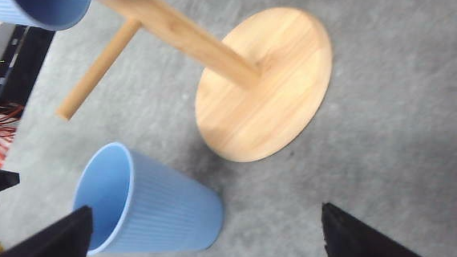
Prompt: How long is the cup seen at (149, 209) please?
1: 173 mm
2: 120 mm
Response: 2

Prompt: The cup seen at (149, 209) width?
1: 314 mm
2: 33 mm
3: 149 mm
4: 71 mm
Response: 4

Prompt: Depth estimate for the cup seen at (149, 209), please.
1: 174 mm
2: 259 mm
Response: 2

